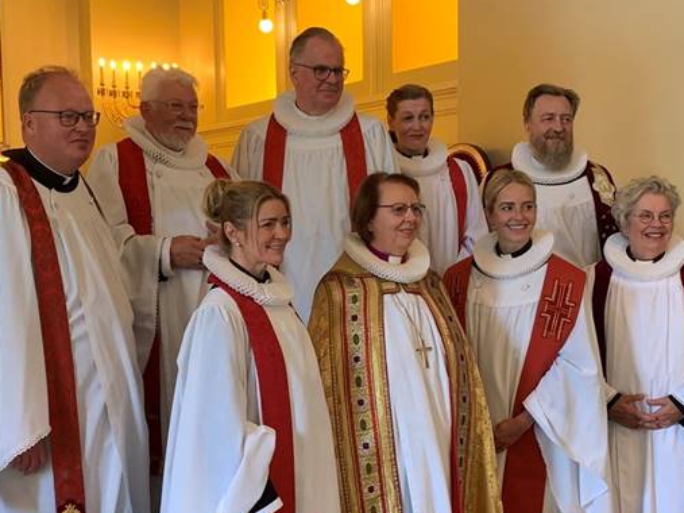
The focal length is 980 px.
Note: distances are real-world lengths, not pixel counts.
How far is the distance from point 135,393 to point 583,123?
249 cm

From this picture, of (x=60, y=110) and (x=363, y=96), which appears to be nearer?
(x=60, y=110)

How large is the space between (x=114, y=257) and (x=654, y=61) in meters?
2.40

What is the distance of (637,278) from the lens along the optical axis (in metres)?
3.34

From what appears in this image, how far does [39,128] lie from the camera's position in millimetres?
2844

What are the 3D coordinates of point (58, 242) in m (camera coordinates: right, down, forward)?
(-0.81, -0.04, 2.84)

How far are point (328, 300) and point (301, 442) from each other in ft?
1.58

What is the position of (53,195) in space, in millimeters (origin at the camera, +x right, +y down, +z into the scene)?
(-835, -177, 2875)

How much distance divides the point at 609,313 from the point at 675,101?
3.65 ft

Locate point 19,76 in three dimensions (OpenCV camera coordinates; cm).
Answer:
(-260, -145, 804)

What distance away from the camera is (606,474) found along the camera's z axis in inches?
123

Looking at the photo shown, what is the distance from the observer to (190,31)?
898cm

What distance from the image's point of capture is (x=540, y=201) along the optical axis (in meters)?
3.71

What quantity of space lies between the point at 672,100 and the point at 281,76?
15.2 feet

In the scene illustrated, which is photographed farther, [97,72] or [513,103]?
[97,72]

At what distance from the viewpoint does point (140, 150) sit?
3377 millimetres

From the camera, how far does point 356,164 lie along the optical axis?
3.57m

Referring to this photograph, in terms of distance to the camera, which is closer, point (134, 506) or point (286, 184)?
point (134, 506)

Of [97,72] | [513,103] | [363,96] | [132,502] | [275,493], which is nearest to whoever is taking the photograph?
[275,493]

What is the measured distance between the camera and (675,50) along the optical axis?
398 centimetres

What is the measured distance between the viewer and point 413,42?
6846 mm

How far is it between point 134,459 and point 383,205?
41.6 inches

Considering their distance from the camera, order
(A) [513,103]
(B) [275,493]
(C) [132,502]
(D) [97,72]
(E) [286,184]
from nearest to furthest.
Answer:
(B) [275,493] → (C) [132,502] → (E) [286,184] → (A) [513,103] → (D) [97,72]
